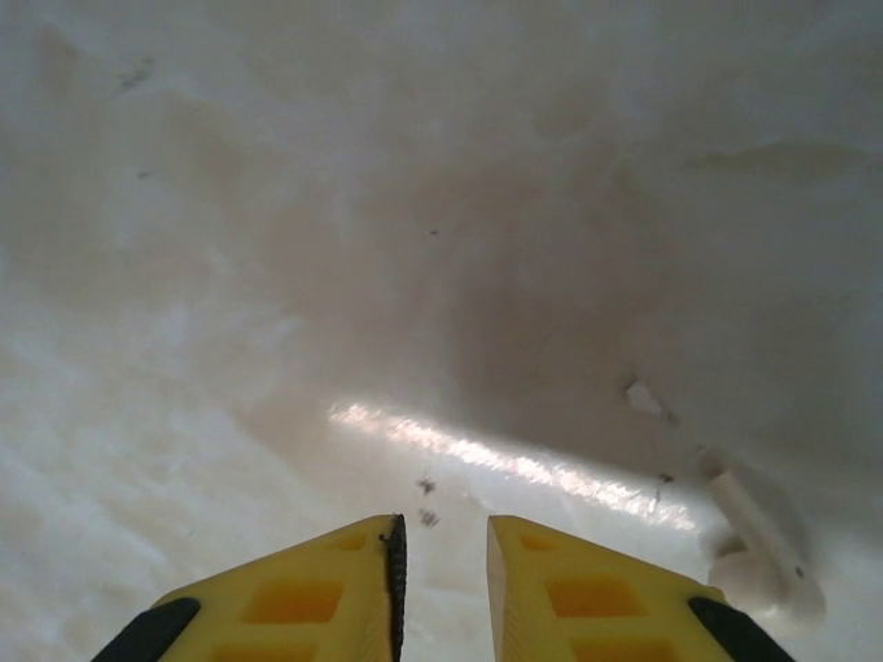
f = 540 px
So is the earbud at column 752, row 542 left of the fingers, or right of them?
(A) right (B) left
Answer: A
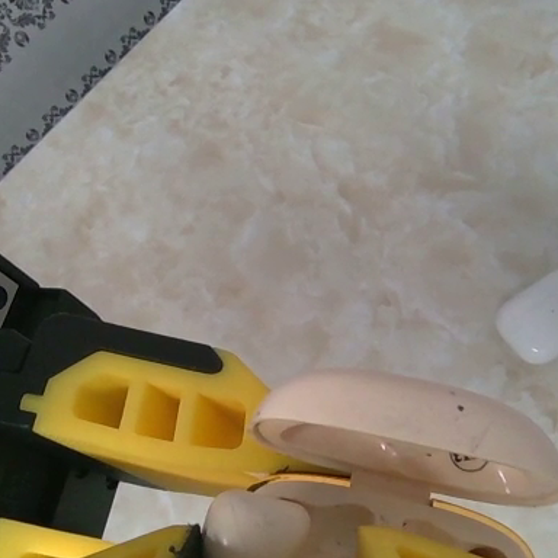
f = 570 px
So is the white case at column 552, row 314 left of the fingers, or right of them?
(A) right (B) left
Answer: A
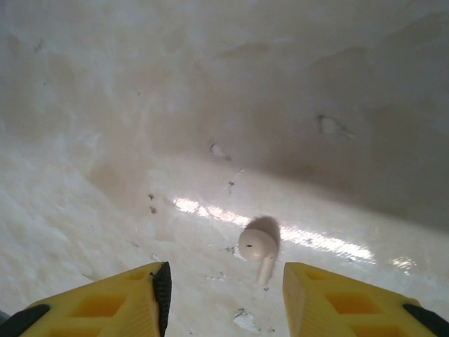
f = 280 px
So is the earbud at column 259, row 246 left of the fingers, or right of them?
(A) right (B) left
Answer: A
